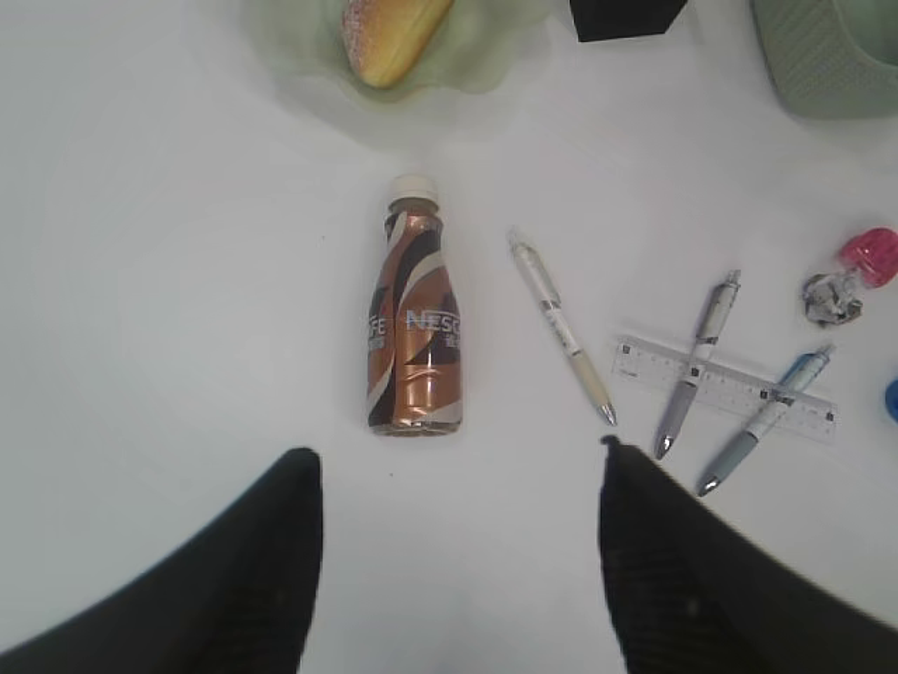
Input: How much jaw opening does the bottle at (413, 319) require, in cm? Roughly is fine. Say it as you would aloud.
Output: Five centimetres.
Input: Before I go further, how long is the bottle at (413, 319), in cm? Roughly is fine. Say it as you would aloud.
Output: Sixteen centimetres.
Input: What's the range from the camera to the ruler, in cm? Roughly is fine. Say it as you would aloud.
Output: Forty-eight centimetres.
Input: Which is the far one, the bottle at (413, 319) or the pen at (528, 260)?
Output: The pen.
